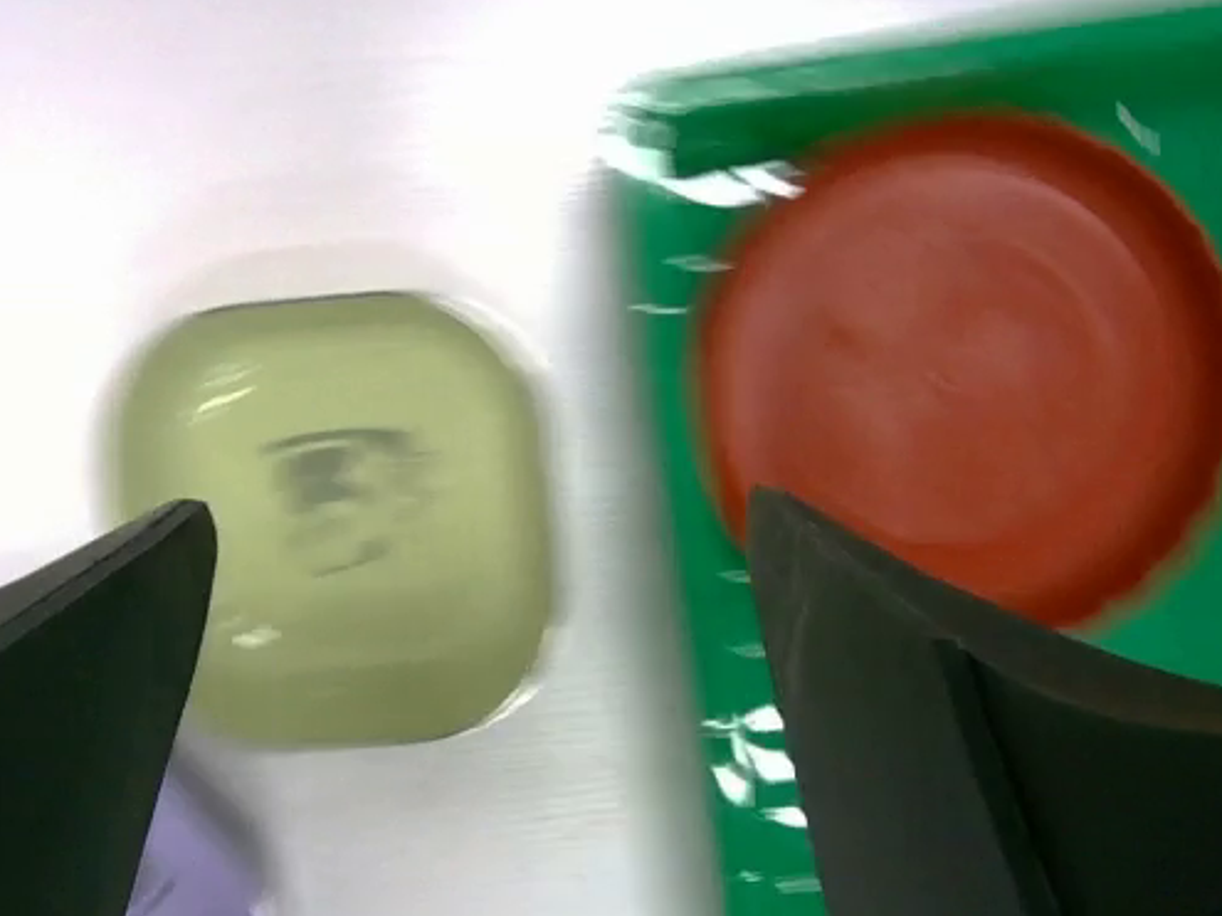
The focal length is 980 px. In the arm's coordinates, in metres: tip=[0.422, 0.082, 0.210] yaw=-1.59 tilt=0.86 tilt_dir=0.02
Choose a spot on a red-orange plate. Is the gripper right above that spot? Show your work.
Red-orange plate: at (971, 346)
Going straight down, the gripper lands at: (532, 436)
Error right in the picture ≈ 0.145 m
Error up in the picture ≈ 0.028 m
Picture right, in the arm's axes = (cos(yaw), sin(yaw)) = (cos(-1.59), sin(-1.59)) = (-0.019, -1.000)
Picture up, in the arm's axes = (-sin(yaw), cos(yaw)) = (1.000, -0.019)
Move = error right · picture right + error up · picture up = 0.145 · (-0.019, -1.000) + 0.028 · (1.000, -0.019) = (0.025, -0.146) m
Goal = tip + move = (0.422, 0.082) + (0.025, -0.146) = (0.447, -0.064) m
Length of the move = √(0.025² + (-0.146)²) = 0.148 m
Lined up (within 0.02 m)? 0.148 ≥ 0.02, so no
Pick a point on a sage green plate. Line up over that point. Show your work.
Sage green plate: at (356, 438)
Going straight down, the gripper lands at: (532, 436)
Error right in the picture ≈ -0.060 m
Error up in the picture ≈ 0.000 m
Picture right, in the arm's axes = (cos(yaw), sin(yaw)) = (cos(-1.59), sin(-1.59)) = (-0.019, -1.000)
Picture up, in the arm's axes = (-sin(yaw), cos(yaw)) = (1.000, -0.019)
Move = error right · picture right + error up · picture up = -0.060 · (-0.019, -1.000) + 0.000 · (1.000, -0.019) = (0.001, 0.060) m
Goal = tip + move = (0.422, 0.082) + (0.001, 0.060) = (0.423, 0.142) m
Length of the move = √(0.001² + 0.060²) = 0.060 m
Lined up already (within 0.02 m)? 0.060 ≥ 0.02, so no
